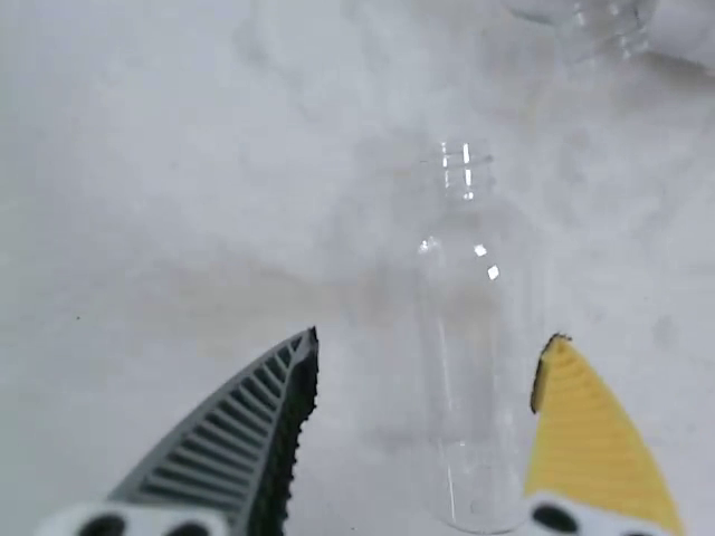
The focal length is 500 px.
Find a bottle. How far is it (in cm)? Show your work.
Pixel: (480, 278)
Opposite edges: (422, 339), (542, 335)
Size in pixels = sqrt((542 - 422)**2 + (339 - 335)**2) = 120 px
Real size ~ 4.0 cm
Depth = focal length * real size / size in pixels = 500 * 4.0 / 120 = 16.7 cm
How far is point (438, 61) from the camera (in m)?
0.15
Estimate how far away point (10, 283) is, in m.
0.18
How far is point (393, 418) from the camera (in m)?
0.18
